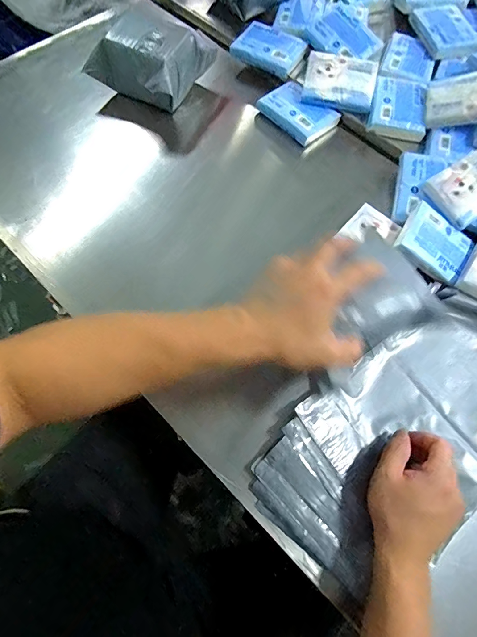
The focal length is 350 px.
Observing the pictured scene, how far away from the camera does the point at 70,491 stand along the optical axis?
447 mm

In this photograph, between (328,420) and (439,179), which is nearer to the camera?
(328,420)

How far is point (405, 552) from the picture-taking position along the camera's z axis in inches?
12.62

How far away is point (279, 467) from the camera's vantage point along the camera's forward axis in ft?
1.284

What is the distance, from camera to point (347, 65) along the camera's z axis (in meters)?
0.573

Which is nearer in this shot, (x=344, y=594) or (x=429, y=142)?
(x=344, y=594)

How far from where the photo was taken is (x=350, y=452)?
0.398 metres

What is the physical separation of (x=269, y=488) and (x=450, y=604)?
31.4 cm

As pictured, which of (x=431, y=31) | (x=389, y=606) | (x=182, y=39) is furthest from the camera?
(x=431, y=31)

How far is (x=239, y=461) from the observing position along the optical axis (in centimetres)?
41.3

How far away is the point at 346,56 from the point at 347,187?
0.749ft

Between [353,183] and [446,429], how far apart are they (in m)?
0.386

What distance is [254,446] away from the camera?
41.9 cm

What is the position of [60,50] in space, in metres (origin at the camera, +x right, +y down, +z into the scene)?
(-0.326, -0.492, 0.641)

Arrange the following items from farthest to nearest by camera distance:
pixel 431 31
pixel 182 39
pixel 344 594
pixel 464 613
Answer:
pixel 431 31 → pixel 182 39 → pixel 464 613 → pixel 344 594

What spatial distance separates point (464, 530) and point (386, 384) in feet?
0.862

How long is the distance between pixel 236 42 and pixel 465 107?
39.5 centimetres

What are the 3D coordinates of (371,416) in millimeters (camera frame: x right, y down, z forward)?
(157, 115, 415)

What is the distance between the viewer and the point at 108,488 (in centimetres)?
46.9

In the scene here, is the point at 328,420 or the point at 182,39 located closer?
the point at 328,420

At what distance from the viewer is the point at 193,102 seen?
2.092ft

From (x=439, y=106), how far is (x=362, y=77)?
131 mm

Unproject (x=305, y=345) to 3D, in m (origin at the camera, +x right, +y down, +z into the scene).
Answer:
(0.059, 0.024, 0.309)
